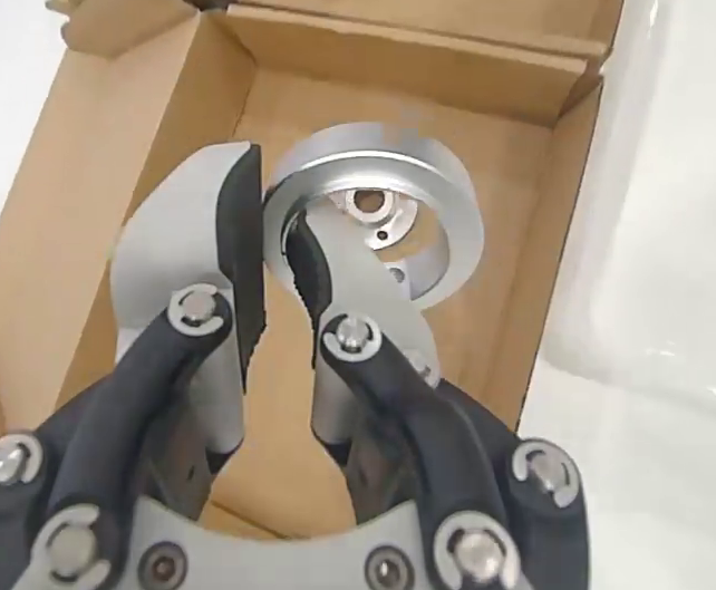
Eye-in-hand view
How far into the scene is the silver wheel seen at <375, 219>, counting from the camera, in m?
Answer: roughly 0.321 m
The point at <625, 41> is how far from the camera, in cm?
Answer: roughly 32.4 cm
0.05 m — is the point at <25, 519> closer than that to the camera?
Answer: no
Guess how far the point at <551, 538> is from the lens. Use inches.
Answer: roughly 3.1 in
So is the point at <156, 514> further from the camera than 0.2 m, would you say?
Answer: no
